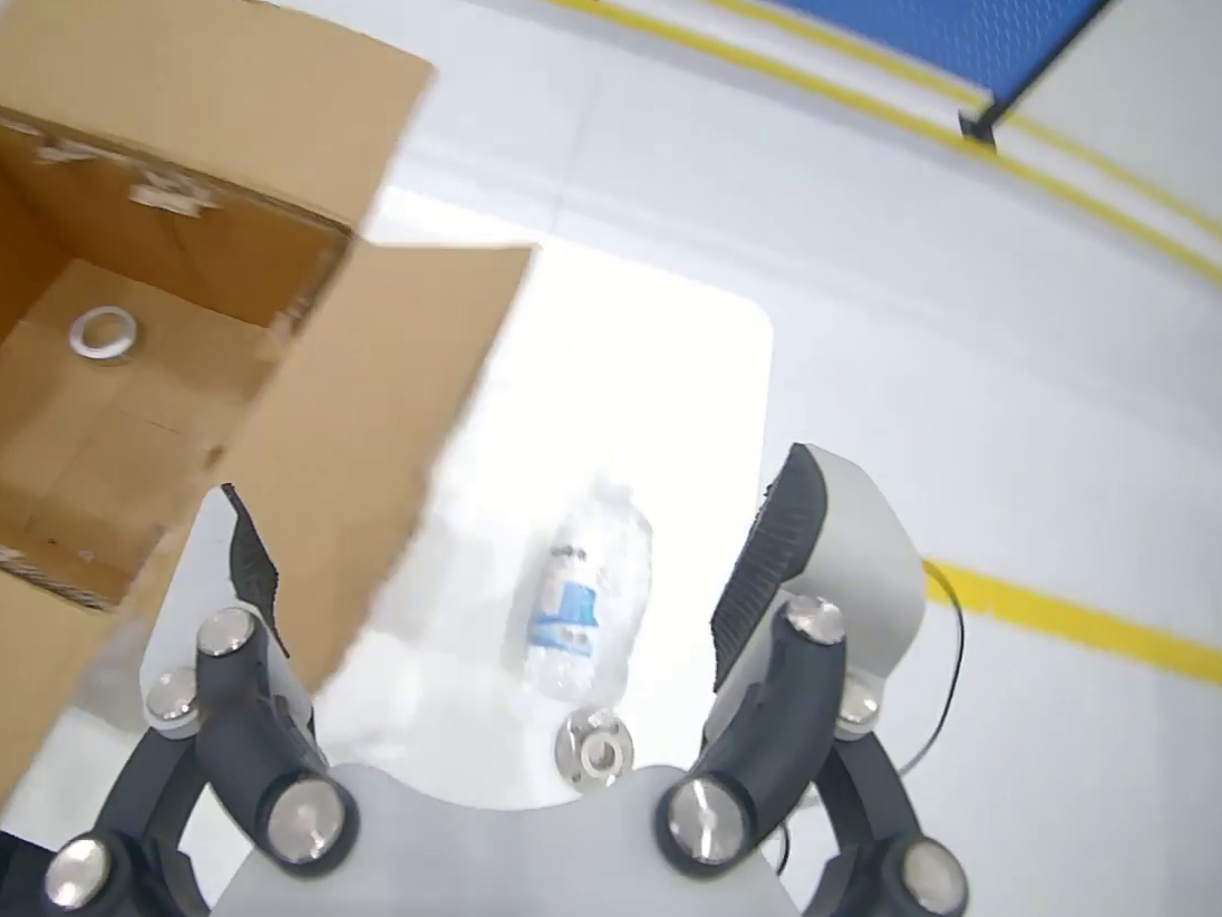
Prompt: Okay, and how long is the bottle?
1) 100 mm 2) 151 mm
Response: 2

